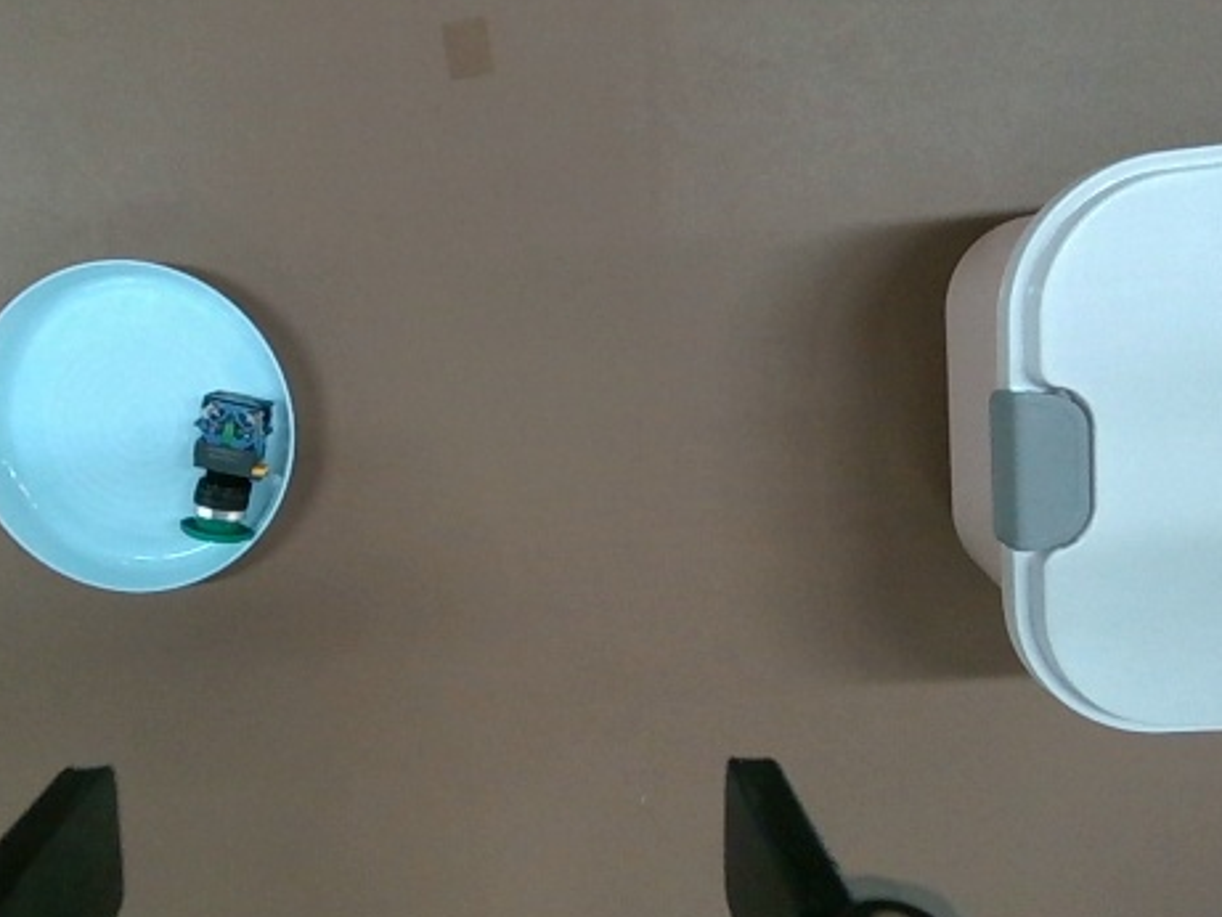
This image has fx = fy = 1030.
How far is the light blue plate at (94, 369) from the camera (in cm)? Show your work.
True span ≈ 18.2 cm
Edges: (15, 539), (242, 313)
Span in the image = √((242 - 15)² + (539 - 313)²) = 320 px
Depth = focal length × true span / span in the image = 1030 × 18.2 / 320 = 58.6 cm
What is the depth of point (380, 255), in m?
0.560
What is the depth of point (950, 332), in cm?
53.5
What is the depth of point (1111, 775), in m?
0.576
